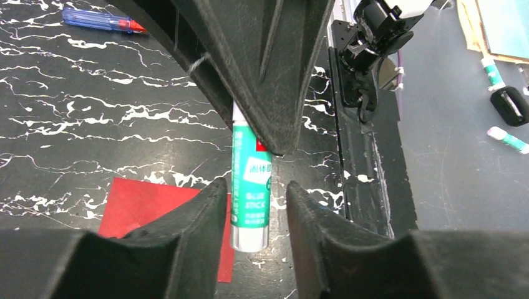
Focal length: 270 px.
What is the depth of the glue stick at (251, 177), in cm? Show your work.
Actual span ≈ 1.8 cm
Edges: (232, 177), (271, 177)
Span in pixels = 271 − 232 = 39 px
Distance = focal length × actual span / span in pixels = 270 × 1.8 / 39 = 12.5 cm
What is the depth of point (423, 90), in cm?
53.7
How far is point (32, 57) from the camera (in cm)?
37.7
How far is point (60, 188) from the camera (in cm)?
32.6
